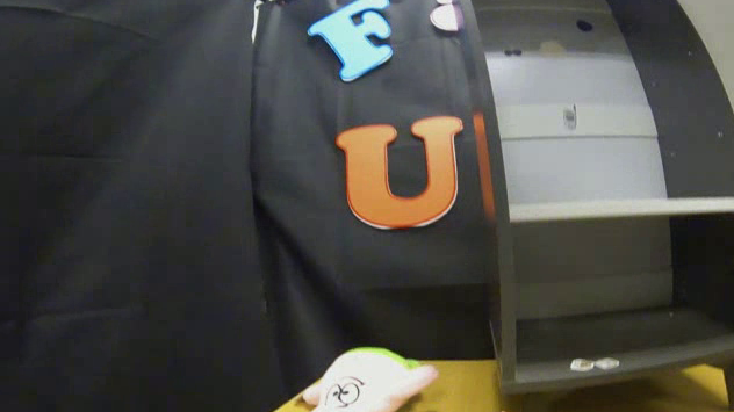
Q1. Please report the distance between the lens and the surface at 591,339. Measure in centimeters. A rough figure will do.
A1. Its depth is about 41 cm.

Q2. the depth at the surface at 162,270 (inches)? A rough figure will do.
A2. It's about 29 in away.

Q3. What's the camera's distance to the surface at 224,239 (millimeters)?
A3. Somewhere near 890 mm.

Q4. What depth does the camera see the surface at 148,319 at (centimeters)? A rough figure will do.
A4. Its depth is about 69 cm.

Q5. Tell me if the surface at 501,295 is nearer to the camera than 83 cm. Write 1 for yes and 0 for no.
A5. 1

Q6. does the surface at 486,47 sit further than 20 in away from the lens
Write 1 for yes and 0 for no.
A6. 1

